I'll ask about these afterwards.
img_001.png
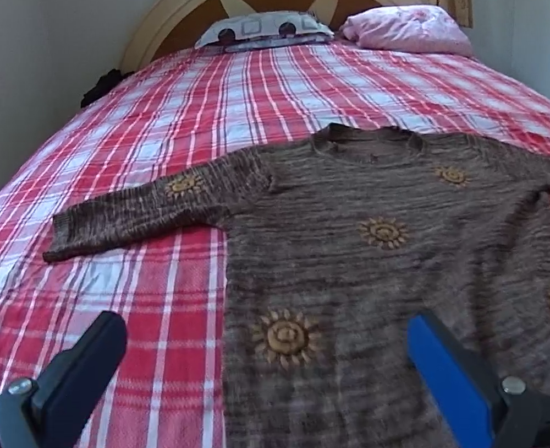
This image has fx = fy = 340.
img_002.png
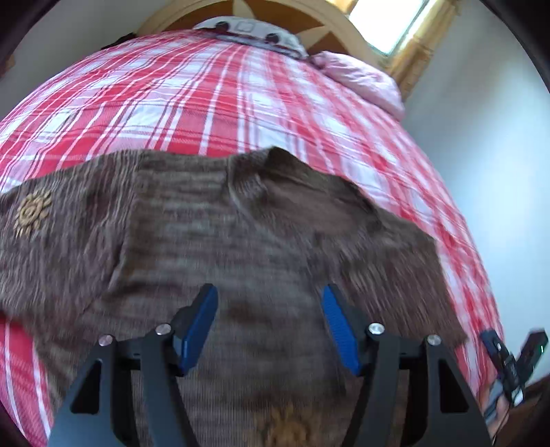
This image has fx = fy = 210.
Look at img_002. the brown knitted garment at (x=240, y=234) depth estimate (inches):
6.3
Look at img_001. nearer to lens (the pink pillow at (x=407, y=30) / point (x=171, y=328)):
point (x=171, y=328)
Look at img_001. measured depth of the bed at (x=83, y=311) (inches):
11.2
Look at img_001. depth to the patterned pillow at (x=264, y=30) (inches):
52.3
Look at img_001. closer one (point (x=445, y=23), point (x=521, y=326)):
point (x=521, y=326)
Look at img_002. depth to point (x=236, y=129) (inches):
9.4
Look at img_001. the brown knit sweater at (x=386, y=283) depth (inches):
11.1
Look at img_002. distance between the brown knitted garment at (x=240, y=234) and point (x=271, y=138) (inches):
6.2
